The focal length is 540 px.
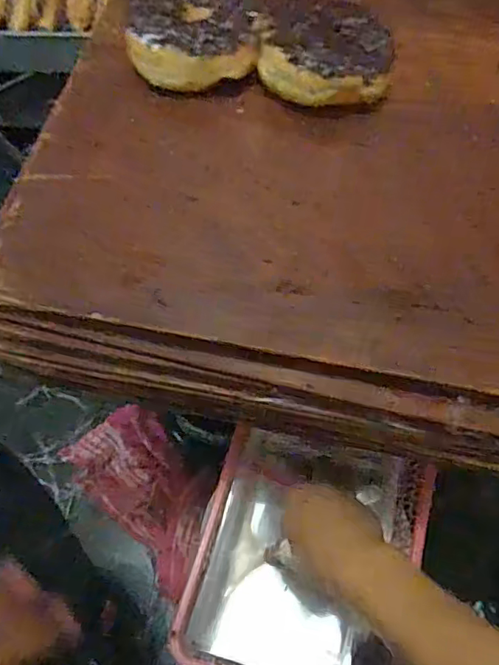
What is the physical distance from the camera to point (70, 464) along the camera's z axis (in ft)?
2.497

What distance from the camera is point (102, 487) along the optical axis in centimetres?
73.6

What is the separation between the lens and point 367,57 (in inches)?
16.45

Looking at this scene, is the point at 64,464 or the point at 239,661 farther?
the point at 64,464

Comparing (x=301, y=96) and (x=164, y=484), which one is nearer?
(x=301, y=96)

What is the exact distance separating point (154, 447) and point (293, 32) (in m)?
0.524

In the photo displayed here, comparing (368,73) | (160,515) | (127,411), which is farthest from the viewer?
(127,411)

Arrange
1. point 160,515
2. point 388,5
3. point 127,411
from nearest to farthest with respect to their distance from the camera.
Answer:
1. point 388,5
2. point 160,515
3. point 127,411

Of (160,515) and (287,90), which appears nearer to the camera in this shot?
(287,90)

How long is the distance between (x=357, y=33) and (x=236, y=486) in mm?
393

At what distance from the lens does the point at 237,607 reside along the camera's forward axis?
1.552ft

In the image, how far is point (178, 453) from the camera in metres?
0.732

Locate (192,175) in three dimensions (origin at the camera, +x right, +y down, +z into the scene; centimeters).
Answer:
(-4.6, -12.2, 45.5)

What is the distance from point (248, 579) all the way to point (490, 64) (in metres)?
0.489

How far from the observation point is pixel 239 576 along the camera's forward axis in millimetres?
492

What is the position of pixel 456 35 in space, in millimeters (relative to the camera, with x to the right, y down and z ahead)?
(169, -238, 480)

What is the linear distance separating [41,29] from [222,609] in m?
0.815

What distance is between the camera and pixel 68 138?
413 millimetres

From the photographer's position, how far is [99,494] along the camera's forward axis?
0.732 meters

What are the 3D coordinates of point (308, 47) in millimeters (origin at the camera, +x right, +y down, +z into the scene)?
(41, -198, 415)

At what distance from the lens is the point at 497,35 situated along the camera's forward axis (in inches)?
18.81

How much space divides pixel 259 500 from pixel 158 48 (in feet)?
1.293

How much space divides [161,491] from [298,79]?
518 mm
